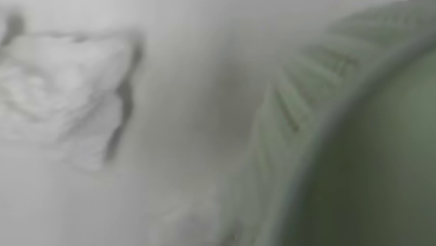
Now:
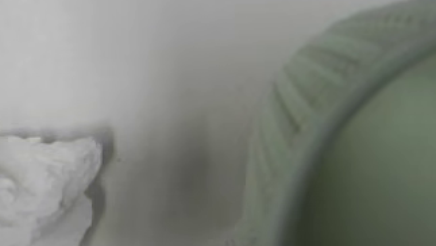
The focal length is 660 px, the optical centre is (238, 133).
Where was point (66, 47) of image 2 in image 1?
out of view
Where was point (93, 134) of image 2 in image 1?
[123, 34]
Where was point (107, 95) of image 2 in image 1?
[138, 0]
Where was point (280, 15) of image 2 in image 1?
out of view
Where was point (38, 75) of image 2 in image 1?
out of view
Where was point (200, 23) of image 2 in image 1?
out of view
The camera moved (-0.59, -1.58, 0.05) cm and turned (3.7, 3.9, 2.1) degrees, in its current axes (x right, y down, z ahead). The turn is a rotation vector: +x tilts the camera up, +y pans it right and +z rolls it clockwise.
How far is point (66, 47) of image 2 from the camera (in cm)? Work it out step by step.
In image 1: out of view, so can't triangulate
Estimated depth ~ 21.5 cm
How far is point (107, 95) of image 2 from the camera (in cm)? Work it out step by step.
In image 1: (138, 0)
Lens distortion: small
Corrected for the turn = (138, 0) rotated by (-3.7, -3.9, -2.1) degrees = (89, 47)
Shift in y = 47 - 95 = -48 px
Pixels from centre = 47 - 133 = -86 px
Depth = (focal length * move down - pixels from centre * move ahead) / shift = (660 * (-1.58) - (-86) * 0.05) / (-48) = (-1042.8 - (-4.3)) / (-48) = -1038.5 / (-48) = 21.6 cm
